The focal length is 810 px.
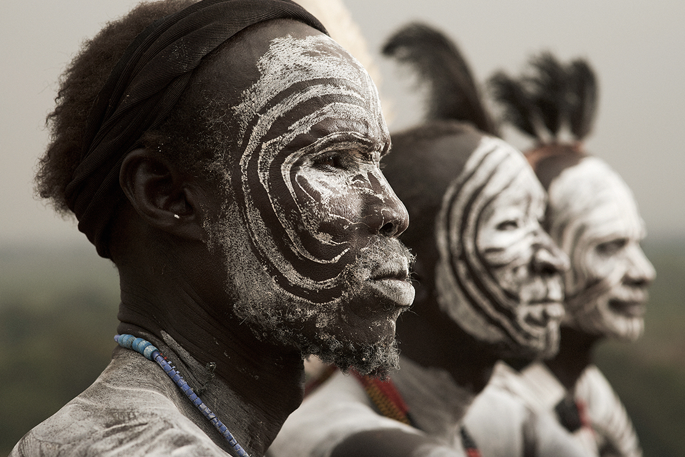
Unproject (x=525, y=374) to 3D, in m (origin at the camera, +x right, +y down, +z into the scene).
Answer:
(1.00, 0.80, 4.41)

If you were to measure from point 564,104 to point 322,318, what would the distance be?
338 centimetres

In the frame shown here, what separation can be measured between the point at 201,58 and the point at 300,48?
0.73 ft

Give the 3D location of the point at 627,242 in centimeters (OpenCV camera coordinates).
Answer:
(152, 7, 432)

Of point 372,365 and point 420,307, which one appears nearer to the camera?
point 372,365

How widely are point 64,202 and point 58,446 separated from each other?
774 mm

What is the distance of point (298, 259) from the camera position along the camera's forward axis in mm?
1698

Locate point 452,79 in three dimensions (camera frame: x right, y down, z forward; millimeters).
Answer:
(499, -676, 3675)

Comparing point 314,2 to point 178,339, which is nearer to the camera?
point 178,339

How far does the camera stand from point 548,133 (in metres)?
4.68

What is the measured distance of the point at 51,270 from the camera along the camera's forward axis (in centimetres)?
455

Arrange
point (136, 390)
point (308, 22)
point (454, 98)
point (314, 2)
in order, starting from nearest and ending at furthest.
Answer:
point (136, 390), point (308, 22), point (314, 2), point (454, 98)

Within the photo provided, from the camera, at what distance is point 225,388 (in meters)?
1.75

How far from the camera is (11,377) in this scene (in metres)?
3.99

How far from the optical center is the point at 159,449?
4.60 ft

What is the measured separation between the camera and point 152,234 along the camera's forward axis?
1.77 metres

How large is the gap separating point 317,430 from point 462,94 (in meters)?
1.76

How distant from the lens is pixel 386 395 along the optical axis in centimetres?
286

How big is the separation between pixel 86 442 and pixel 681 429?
20.5 feet

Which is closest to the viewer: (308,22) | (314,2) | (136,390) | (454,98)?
(136,390)

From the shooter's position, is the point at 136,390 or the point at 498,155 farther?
the point at 498,155

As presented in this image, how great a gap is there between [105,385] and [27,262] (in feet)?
10.4

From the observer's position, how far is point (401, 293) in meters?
1.77
